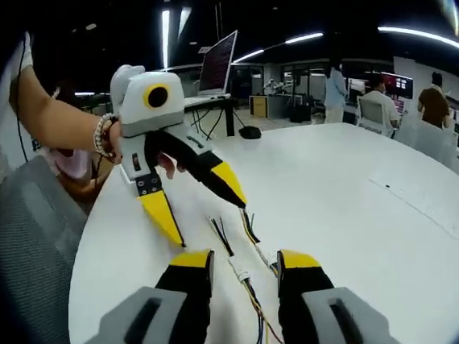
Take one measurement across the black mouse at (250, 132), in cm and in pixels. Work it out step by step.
True span ≈ 7.7 cm
Edges: (239, 132), (261, 132)
Apparent span = 261 - 239 = 22 px
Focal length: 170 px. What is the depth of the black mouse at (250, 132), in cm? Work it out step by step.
Distance = focal length · true span / apparent span = 170 · 7.7 / 22 = 59.5 cm
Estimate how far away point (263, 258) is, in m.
0.172
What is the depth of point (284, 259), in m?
0.091
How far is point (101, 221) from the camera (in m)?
0.225
